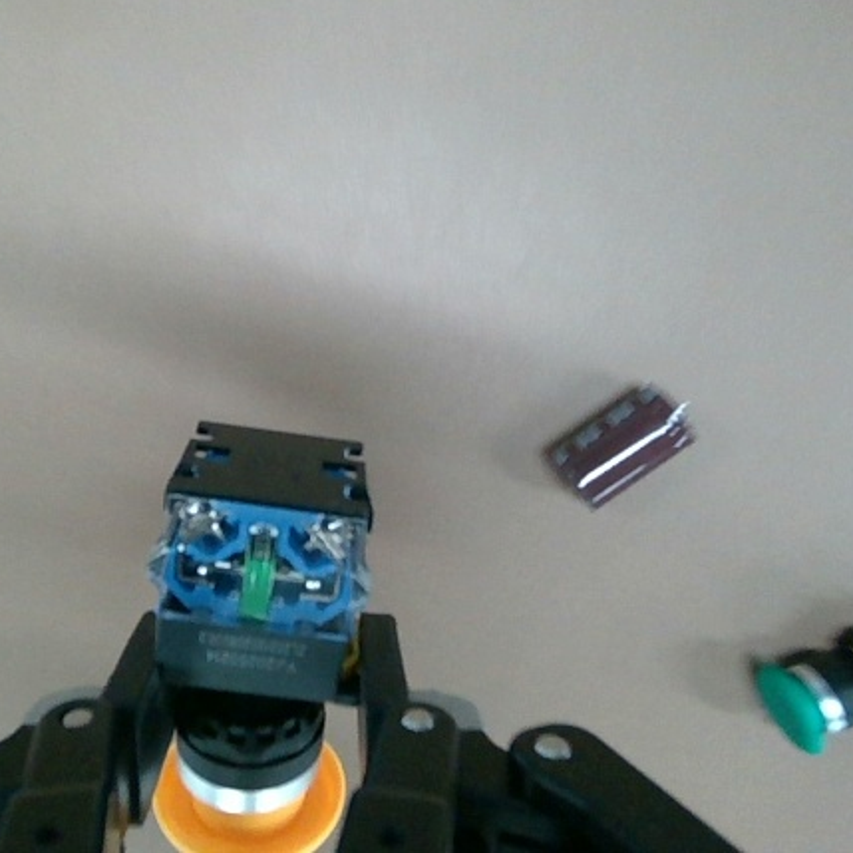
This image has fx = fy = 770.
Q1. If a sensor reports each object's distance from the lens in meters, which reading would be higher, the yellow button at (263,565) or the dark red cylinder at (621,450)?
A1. The dark red cylinder.

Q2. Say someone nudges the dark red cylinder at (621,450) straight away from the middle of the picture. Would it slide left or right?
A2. Right.

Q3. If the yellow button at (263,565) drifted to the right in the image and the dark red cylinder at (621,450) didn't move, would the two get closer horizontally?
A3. Yes.

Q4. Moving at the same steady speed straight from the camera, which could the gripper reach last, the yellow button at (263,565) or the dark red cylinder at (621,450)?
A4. The dark red cylinder.

